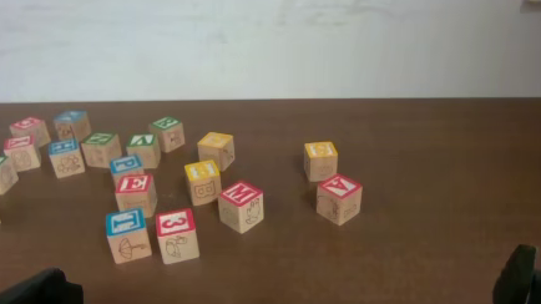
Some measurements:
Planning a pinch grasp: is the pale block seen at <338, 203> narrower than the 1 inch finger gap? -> No
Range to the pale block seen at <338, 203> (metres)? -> 0.360 metres
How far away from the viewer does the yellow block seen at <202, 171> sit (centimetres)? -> 39.9 centimetres
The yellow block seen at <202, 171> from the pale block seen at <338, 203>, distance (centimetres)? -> 13.5 centimetres
